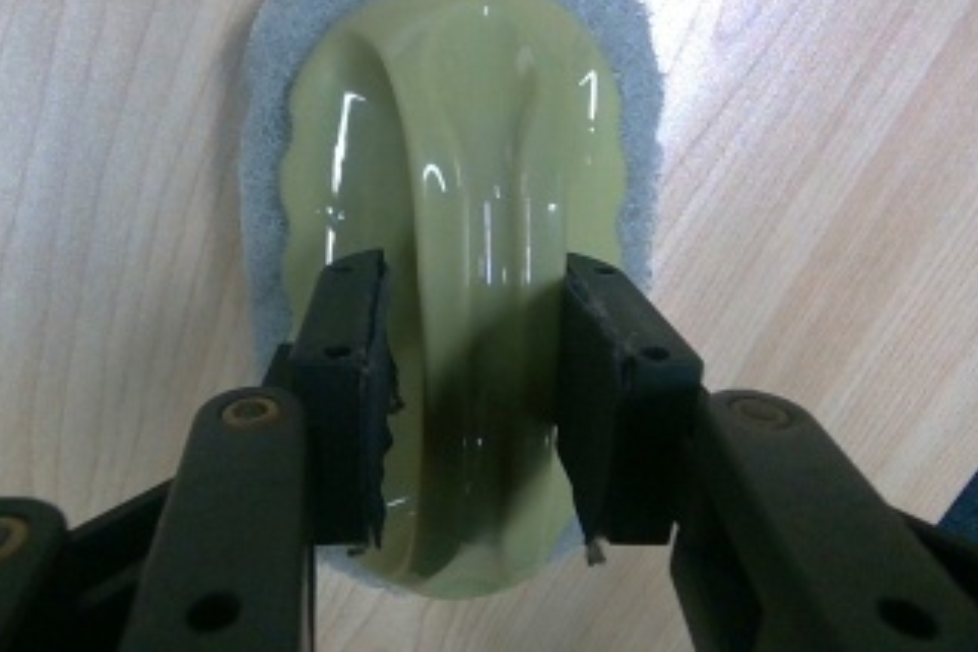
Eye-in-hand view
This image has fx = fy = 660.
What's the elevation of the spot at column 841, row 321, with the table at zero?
Approx. 0.0 inches.
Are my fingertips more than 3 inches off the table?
No.
